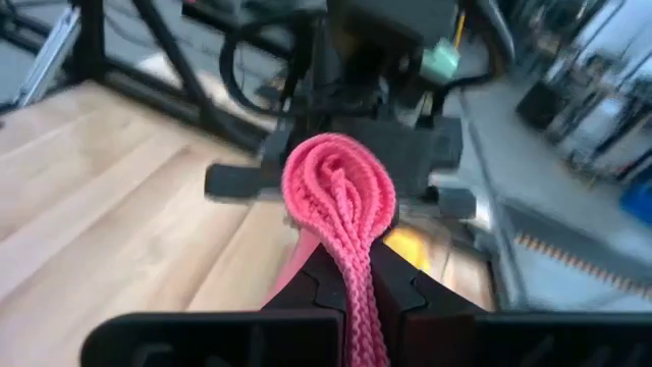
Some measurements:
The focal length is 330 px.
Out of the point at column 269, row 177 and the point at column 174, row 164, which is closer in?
The point at column 269, row 177.
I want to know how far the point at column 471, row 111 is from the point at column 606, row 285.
2404mm.
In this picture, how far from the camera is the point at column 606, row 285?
2324mm.
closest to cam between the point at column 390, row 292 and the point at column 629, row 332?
The point at column 629, row 332.
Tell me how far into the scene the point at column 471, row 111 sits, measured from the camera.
4086mm.
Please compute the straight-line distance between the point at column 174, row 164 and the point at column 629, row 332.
498mm.
